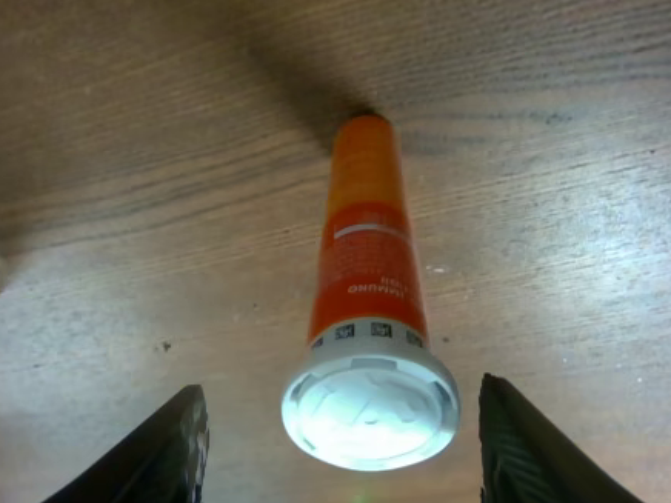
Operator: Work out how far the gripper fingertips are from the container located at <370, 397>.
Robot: 1.0 centimetres
